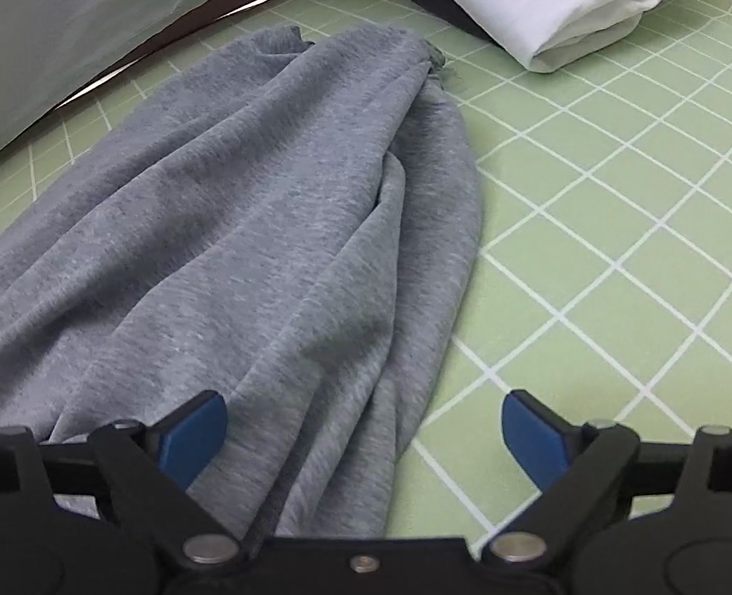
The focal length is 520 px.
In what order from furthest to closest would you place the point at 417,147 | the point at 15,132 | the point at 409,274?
1. the point at 15,132
2. the point at 417,147
3. the point at 409,274

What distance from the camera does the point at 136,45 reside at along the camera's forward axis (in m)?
0.384

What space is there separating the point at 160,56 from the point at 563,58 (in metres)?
0.359

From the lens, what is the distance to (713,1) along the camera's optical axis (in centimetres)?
33.8

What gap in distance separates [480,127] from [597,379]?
6.23 inches

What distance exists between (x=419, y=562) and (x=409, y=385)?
0.403 feet

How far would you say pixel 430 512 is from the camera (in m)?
0.159

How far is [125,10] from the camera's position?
0.355 m

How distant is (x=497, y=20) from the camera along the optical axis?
10.90 inches

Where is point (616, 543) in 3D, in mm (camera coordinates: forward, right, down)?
(54, 31, 31)

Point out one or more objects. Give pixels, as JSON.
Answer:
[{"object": "gray garment", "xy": [231, 230]}]

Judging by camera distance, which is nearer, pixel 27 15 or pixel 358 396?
pixel 358 396

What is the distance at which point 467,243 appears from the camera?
217mm

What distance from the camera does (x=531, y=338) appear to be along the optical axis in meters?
0.191

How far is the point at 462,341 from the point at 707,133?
19.5cm

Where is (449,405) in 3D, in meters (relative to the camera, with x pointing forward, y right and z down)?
(0.182, 0.029, 0.039)

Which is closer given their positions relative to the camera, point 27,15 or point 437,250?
point 437,250

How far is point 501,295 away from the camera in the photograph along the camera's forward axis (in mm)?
205
